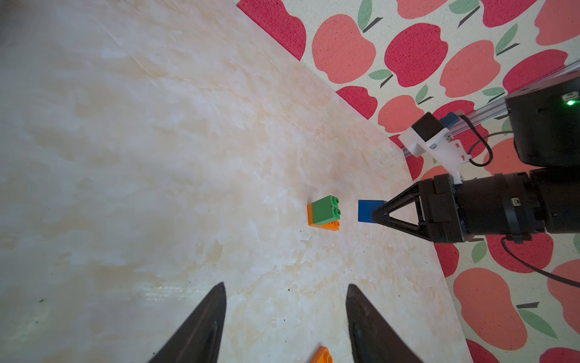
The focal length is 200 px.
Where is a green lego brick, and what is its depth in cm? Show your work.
Pixel: (325, 207)
Opposite edges: (312, 212), (338, 208)
Apparent size = √((338 - 312)² + (212 - 208)²) = 26 px
Real size ≈ 4.1 cm
Distance = focal length · real size / apparent size = 200 · 4.1 / 26 = 31.5 cm
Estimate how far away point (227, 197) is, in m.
0.238
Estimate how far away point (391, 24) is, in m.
0.484
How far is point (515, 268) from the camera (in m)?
0.565
